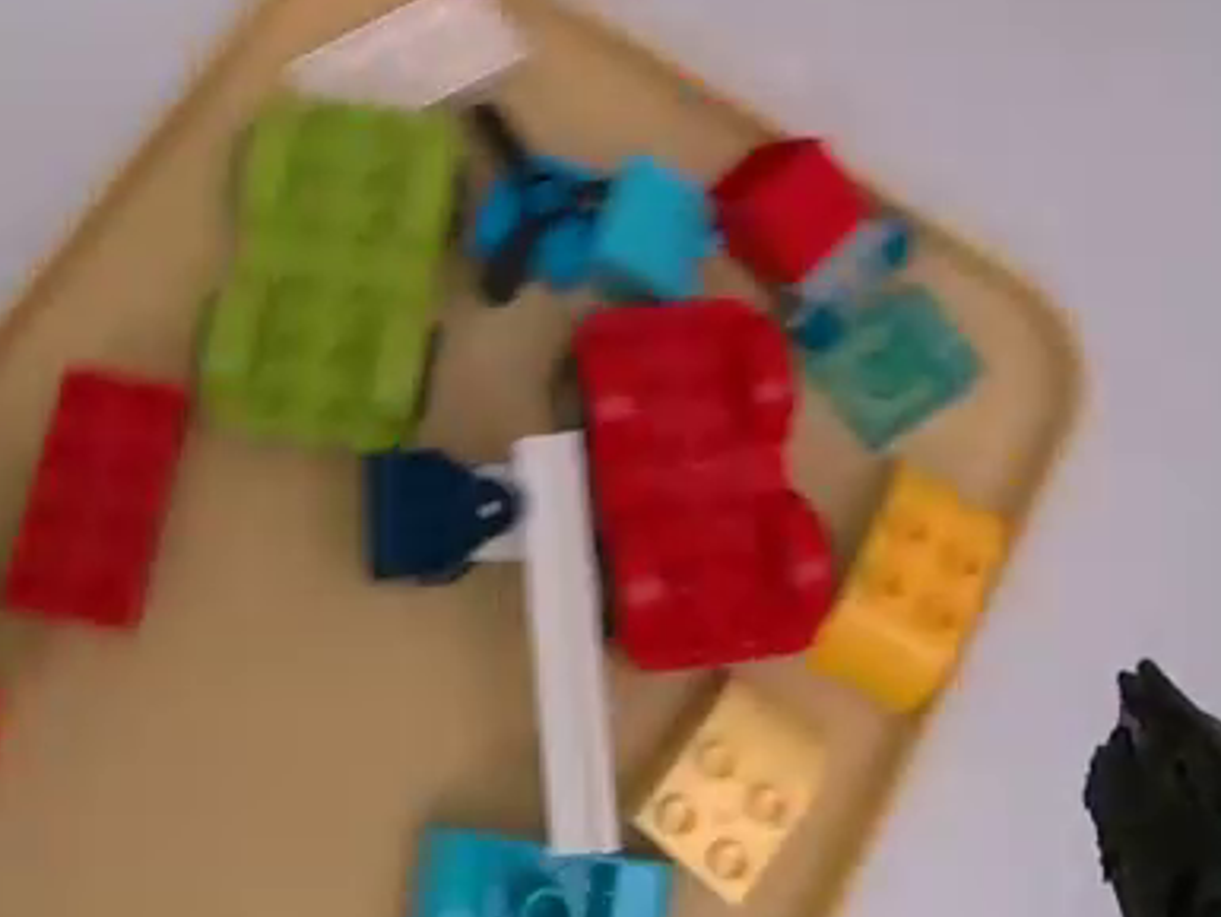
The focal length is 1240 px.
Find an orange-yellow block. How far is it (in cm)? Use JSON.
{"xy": [911, 588], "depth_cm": 32.3}
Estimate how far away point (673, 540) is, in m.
0.319
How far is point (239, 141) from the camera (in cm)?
37.0
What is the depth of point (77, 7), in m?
0.385
